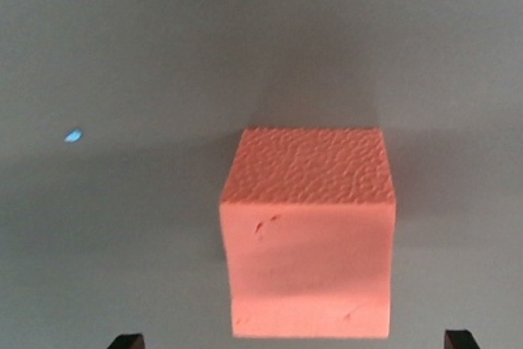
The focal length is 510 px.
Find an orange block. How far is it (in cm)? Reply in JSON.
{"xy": [310, 247], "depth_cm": 18.4}
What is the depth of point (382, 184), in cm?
18.8
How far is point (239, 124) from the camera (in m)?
0.225
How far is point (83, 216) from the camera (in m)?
0.248
